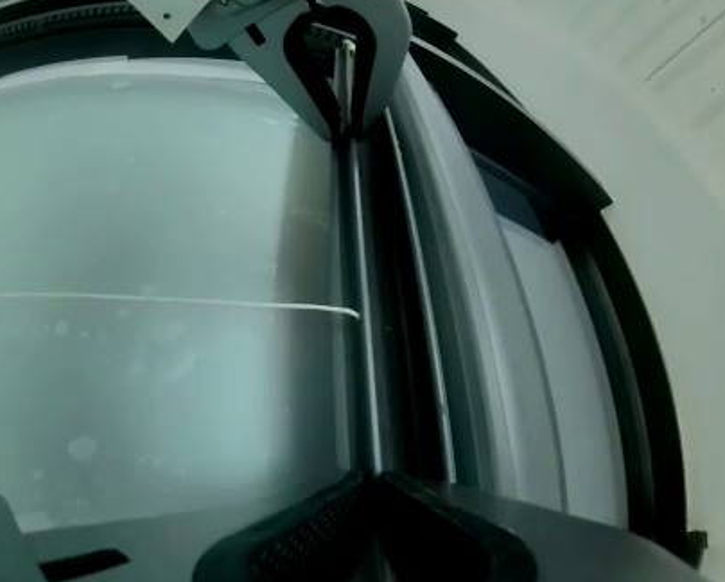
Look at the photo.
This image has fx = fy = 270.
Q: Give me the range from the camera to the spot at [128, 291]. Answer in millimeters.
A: about 153 mm
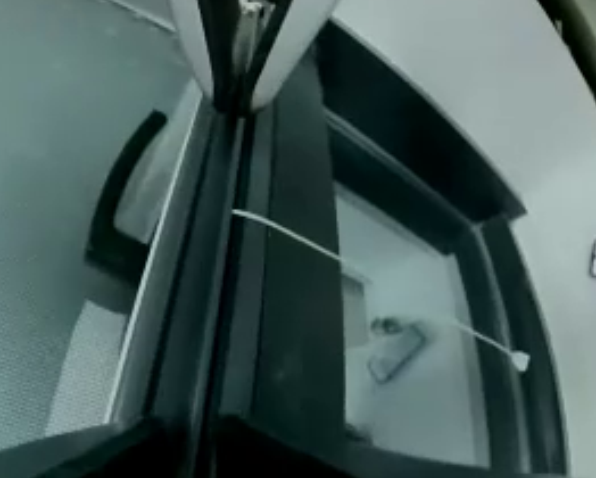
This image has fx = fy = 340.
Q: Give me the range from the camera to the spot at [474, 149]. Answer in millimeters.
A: about 659 mm
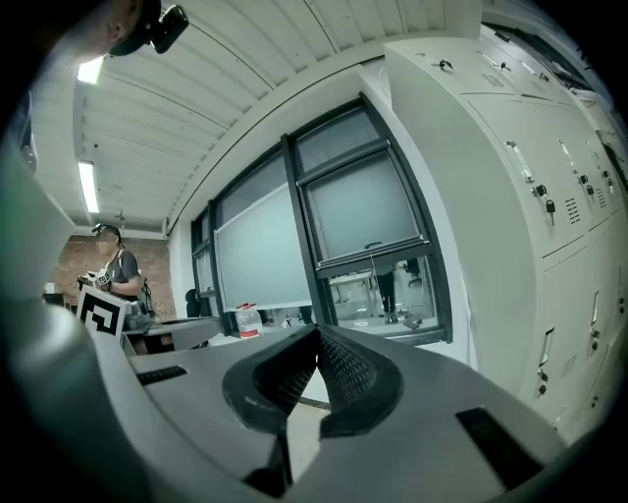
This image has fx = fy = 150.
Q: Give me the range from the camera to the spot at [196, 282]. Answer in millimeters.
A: about 2301 mm
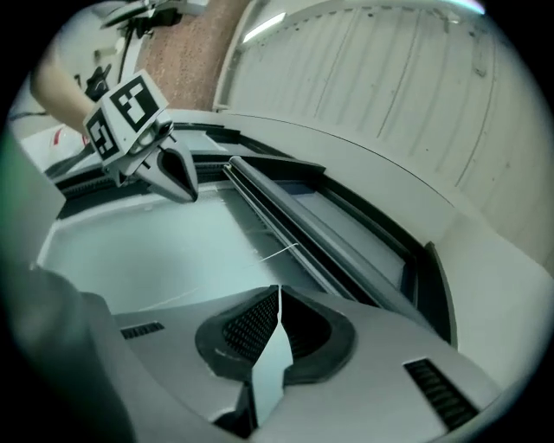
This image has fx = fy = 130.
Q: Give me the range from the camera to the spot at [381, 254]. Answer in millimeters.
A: about 567 mm
